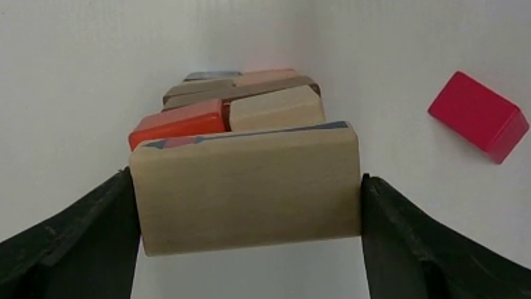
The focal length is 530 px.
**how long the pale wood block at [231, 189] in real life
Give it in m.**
Around 0.058 m.

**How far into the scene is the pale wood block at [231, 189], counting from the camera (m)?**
Around 0.137 m.

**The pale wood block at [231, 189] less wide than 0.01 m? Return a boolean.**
False

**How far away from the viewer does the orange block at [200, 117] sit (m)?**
Around 0.171 m.

